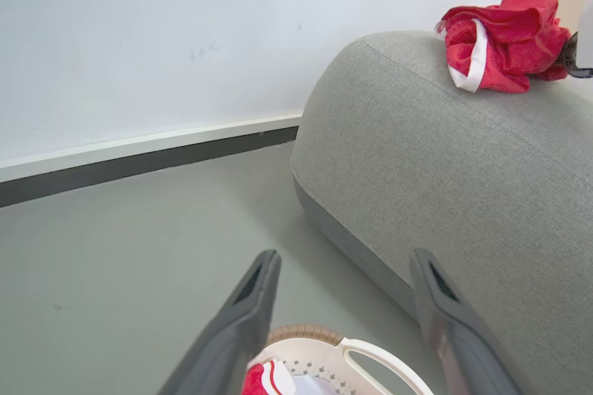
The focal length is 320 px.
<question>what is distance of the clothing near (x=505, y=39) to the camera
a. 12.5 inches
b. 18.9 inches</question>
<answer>a</answer>
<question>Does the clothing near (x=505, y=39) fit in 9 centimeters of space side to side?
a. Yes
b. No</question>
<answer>b</answer>
